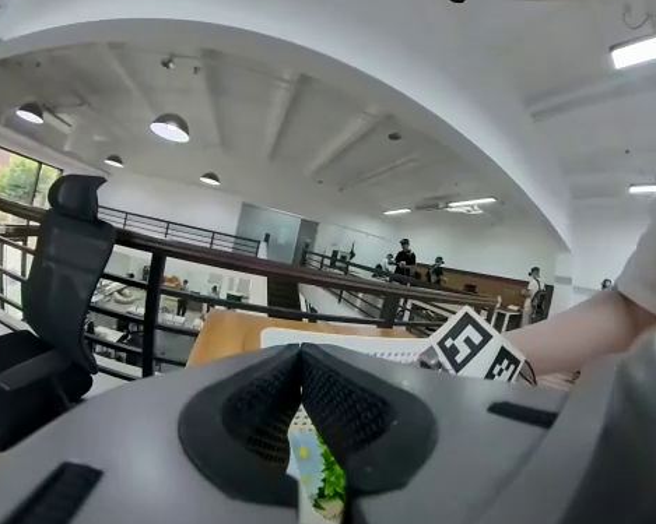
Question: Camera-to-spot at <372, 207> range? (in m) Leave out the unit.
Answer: 6.7

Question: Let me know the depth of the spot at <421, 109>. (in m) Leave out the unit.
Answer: 1.1

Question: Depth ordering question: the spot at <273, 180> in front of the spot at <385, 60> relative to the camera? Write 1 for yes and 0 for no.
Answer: 0

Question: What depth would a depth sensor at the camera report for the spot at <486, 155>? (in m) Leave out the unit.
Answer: 1.4

